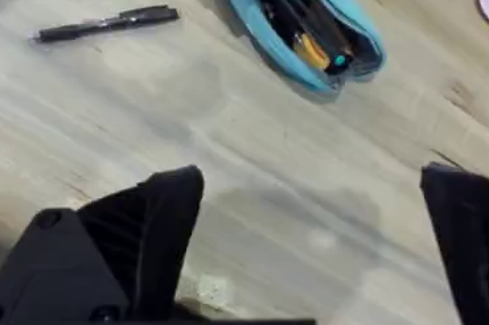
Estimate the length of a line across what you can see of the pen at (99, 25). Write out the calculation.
Actual span ≈ 13.3 cm
Edge pixels: (35, 38), (176, 10)
Span in pixels = √((176 − 35)² + (38 − 10)²) = 144 px
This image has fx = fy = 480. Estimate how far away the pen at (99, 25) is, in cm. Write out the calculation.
Distance from the camera = focal length × actual span / span in pixels = 480 × 13.3 / 144 = 44.3 cm
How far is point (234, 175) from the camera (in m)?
0.498
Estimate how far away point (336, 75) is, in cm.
48.9
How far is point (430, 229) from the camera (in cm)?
54.4
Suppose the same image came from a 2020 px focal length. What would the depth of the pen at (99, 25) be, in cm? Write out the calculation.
Distance from the camera = focal length × actual span / span in pixels = 2020 × 13.3 / 144 = 186.6 cm
